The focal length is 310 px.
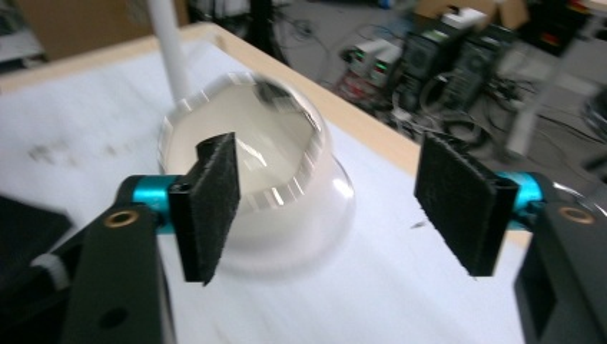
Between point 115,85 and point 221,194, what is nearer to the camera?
point 221,194

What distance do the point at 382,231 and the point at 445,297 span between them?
0.074 m

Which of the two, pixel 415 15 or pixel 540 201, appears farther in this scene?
pixel 415 15

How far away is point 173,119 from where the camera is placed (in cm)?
25.2

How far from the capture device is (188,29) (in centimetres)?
58.3

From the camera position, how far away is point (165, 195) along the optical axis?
7.7cm

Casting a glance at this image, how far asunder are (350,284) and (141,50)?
493 millimetres

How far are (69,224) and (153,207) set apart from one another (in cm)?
25.2

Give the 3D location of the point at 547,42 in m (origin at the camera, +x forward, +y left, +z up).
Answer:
(2.056, -1.627, 0.861)

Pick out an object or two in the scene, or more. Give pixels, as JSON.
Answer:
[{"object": "bowl", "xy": [272, 208]}]

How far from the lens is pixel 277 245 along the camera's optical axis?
0.260m

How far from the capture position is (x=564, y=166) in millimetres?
1360

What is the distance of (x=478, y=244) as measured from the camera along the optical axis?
0.077 m

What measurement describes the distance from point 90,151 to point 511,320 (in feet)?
1.413

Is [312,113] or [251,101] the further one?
[251,101]

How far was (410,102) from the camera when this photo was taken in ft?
4.950

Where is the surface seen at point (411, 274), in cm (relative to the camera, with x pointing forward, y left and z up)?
(26.5, -9.3, -8.8)

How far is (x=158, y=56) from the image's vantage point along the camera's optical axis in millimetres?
487
